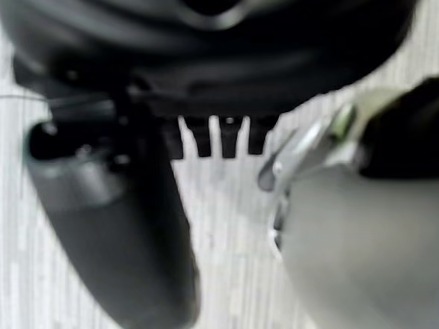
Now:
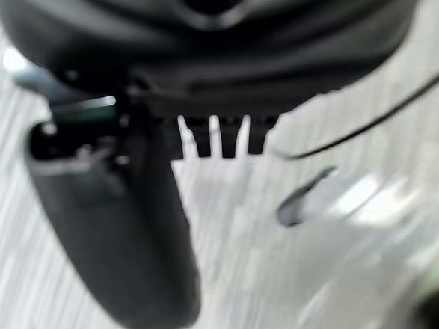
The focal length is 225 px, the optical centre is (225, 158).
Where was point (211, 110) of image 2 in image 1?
on the gripper
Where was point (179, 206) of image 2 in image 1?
on the gripper
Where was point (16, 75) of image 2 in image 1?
on the gripper
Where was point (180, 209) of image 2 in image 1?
on the gripper
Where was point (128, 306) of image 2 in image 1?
on the gripper
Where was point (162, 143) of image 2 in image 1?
on the gripper
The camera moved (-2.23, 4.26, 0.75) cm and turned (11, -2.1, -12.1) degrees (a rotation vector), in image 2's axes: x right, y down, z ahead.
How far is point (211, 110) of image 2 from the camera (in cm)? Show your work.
In image 1: it moves with the camera, so can't triangulate
Estimated depth ≈ 7.8 cm
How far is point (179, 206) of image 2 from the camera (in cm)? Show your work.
In image 1: it moves with the camera, so can't triangulate
Estimated depth ≈ 8.4 cm
